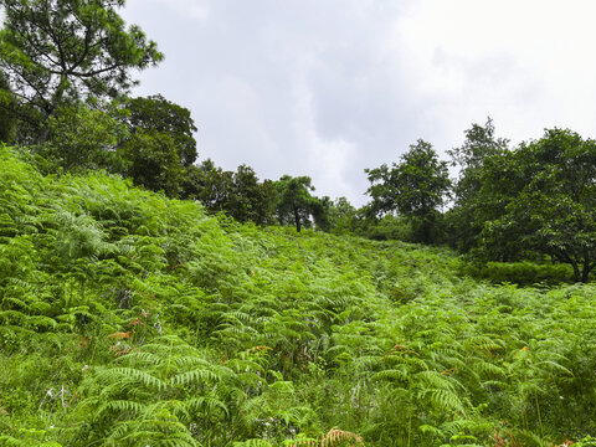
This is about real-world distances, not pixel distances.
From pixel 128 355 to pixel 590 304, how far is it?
7.48 metres

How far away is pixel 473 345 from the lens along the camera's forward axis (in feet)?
13.3

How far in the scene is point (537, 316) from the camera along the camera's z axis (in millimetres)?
5941

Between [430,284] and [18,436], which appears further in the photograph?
[430,284]

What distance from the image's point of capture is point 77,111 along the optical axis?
14.3 meters

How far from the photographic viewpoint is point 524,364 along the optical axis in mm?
3475

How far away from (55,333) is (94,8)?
51.3 feet

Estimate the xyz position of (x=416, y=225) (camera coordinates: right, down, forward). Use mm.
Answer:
(10373, 173, 25954)

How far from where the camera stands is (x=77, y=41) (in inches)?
595

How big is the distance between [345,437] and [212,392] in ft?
4.22

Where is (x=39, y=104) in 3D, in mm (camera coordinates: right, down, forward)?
(-10739, -4991, 14606)

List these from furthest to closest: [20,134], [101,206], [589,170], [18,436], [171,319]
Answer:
1. [20,134]
2. [589,170]
3. [101,206]
4. [171,319]
5. [18,436]

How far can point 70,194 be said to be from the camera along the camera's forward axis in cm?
788

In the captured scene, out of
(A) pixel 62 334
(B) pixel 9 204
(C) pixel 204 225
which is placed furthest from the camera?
(C) pixel 204 225

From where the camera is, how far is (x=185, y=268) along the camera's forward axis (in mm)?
6682

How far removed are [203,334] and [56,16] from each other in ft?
54.3

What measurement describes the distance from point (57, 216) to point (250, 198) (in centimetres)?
1271

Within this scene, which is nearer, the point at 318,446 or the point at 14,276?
the point at 318,446

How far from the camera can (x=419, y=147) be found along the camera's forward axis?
2890 cm

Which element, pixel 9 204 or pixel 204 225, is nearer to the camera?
pixel 9 204

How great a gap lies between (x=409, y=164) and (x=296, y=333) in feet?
86.3

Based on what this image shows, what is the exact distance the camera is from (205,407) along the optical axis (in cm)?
285

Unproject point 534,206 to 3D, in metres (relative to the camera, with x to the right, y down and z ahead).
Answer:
(9.70, -0.68, 11.67)
